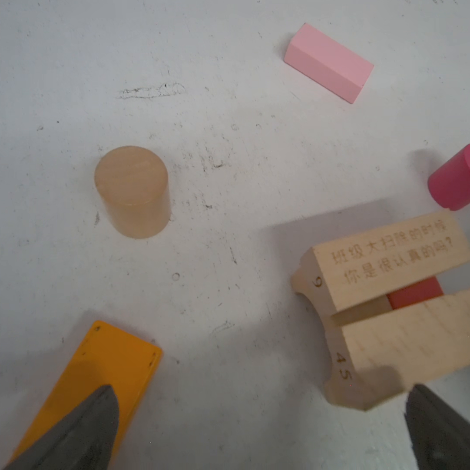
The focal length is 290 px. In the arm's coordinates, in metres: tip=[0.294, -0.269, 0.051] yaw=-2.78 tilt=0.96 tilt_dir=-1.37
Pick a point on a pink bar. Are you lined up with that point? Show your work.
Pink bar: pixel (327, 64)
Spot straight below the gripper: (235, 401)
Error right in the image ~ 0.061 m
Error up in the image ~ 0.201 m
Image right, in the arm's axes = (cos(yaw), sin(yaw)) = (cos(-2.78), sin(-2.78)) = (-0.935, -0.354)
Image up, in the arm's axes = (-sin(yaw), cos(yaw)) = (0.354, -0.935)
Move = error right * image right + error up * image up = 0.061 * (-0.935, -0.354) + 0.201 * (0.354, -0.935) = (0.014, -0.210) m
Goal = tip + move = (0.294, -0.269) + (0.014, -0.210) = (0.308, -0.479) m
Length of the move = sqrt(0.014**2 + (-0.210)**2) = 0.210 m
Lined up (within 0.02 m)? 0.210 >= 0.02, so no
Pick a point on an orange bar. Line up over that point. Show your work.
Orange bar: pixel (114, 368)
Spot straight below the gripper: (235, 401)
Error right in the image ~ -0.047 m
Error up in the image ~ 0.010 m
Image right, in the arm's axes = (cos(yaw), sin(yaw)) = (cos(-2.78), sin(-2.78)) = (-0.935, -0.354)
Image up, in the arm's axes = (-sin(yaw), cos(yaw)) = (0.354, -0.935)
Move = error right * image right + error up * image up = -0.047 * (-0.935, -0.354) + 0.010 * (0.354, -0.935) = (0.047, 0.007) m
Goal = tip + move = (0.294, -0.269) + (0.047, 0.007) = (0.341, -0.262) m
Length of the move = sqrt(0.047**2 + 0.007**2) = 0.048 m
Lined up before moving (within 0.02 m)? 0.048 >= 0.02, so no
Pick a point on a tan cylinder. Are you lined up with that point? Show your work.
Tan cylinder: pixel (132, 190)
Spot straight below the gripper: (235, 401)
Error right in the image ~ -0.050 m
Error up in the image ~ 0.072 m
Image right, in the arm's axes = (cos(yaw), sin(yaw)) = (cos(-2.78), sin(-2.78)) = (-0.935, -0.354)
Image up, in the arm's axes = (-sin(yaw), cos(yaw)) = (0.354, -0.935)
Move = error right * image right + error up * image up = -0.050 * (-0.935, -0.354) + 0.072 * (0.354, -0.935) = (0.072, -0.050) m
Goal = tip + move = (0.294, -0.269) + (0.072, -0.050) = (0.366, -0.319) m
Length of the move = sqrt(0.072**2 + (-0.050)**2) = 0.088 m
Lined up (within 0.02 m)? 0.088 >= 0.02, so no
